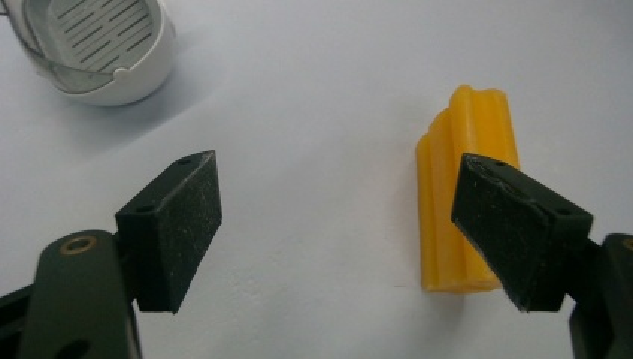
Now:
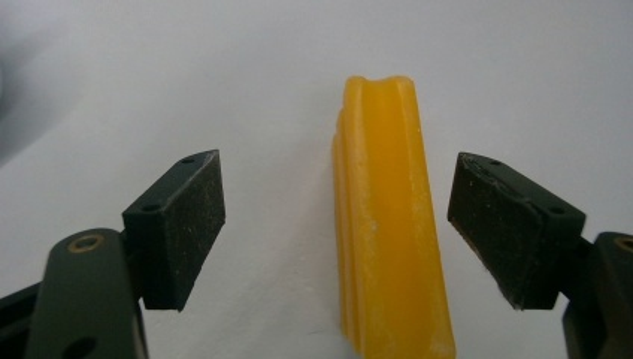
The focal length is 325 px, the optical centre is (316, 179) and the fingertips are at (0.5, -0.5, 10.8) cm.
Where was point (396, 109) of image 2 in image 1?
[494, 112]
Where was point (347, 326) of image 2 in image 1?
[427, 281]
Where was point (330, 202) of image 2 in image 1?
[413, 188]
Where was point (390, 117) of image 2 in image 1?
[490, 117]
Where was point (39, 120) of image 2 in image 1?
[184, 99]
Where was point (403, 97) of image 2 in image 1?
[499, 106]
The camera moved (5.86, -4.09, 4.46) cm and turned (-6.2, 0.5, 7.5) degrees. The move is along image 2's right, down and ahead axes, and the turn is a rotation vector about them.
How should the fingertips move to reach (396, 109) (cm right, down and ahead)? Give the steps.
Same point in image 1: (494, 112)
Lens distortion: small
With the camera's turn undone = (494, 112) rotated by (6.2, -0.5, -7.5) degrees = (483, 51)
Parallax in x = 483 - 396 = 87 px
Pixels from centre = 483 - 316 = 167 px
Depth = (focal length * move right - pixels from centre * move ahead) / parallax = (325 * 5.86 - 167 * 4.46) / 87 = (1904.5 - 744.82) / 87 = 1159.68 / 87 = 13.3 cm
Right of the camera = (x - centre x) * depth / focal length = (396 - 316) * 13.3 / 325 = 3.3 cm
Down from the camera = (y - centre y) * depth / focal length = (109 - 179) * 13.3 / 325 = -2.9 cm
From the fingertips = (right, down, depth) - fingertips = (3.3, -2.9, 13.3) - (0.5, -0.5, 10.8) = (2.8, -2.4, 2.5) cm
Would the fingertips close on that exact spot? no
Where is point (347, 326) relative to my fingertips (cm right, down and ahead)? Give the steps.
Same point in image 1: (427, 281)
Lens distortion: small
With the camera's turn undone = (427, 281) rotated by (6.2, -0.5, -7.5) degrees = (431, 229)
Parallax in y = 229 - 326 = -97 px
Pixels from centre = 229 - 179 = 50 px
Depth = (focal length * move down - pixels from centre * move ahead) / parallax = (325 * (-4.09) - 50 * 4.46) / (-97) = (-1329.25 - 223) / (-97) = -1552.25 / (-97) = 16.0 cm
Right of the camera = (x - centre x) * depth / focal length = (347 - 316) * 16.0 / 325 = 1.5 cm
Down from the camera = (y - centre y) * depth / focal length = (326 - 179) * 16.0 / 325 = 7.2 cm
From the fingertips = (right, down, depth) - fingertips = (1.5, 7.2, 16.0) - (0.5, -0.5, 10.8) = (1.0, 7.7, 5.2) cm
Would the fingertips close on that exact spot? no
